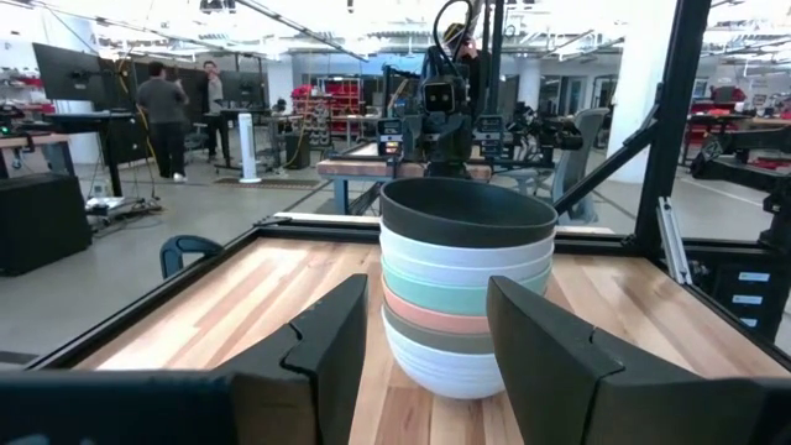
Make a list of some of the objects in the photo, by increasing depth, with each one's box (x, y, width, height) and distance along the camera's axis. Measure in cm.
- white bowl: [379, 222, 175, 46], 29.1 cm
- mint green bowl: [381, 256, 170, 60], 30.2 cm
- white bowl: [381, 244, 173, 43], 30.6 cm
- pink bowl: [382, 279, 107, 55], 31.4 cm
- white bowl: [383, 318, 121, 81], 32.4 cm
- gray office chair: [551, 108, 58, 117], 198.5 cm
- black box: [0, 173, 91, 103], 274.9 cm
- black monitor: [33, 43, 77, 58], 330.6 cm
- black standing desk: [43, 111, 92, 87], 348.0 cm
- white cylindrical post: [607, 0, 70, 183], 421.1 cm
- white cylindrical post: [239, 112, 22, 71], 499.3 cm
- black monitor: [220, 72, 42, 32], 511.4 cm
- black standing desk: [204, 109, 67, 63], 515.3 cm
- red storage rack: [319, 77, 46, 59], 521.6 cm
- black box: [283, 131, 27, 38], 544.1 cm

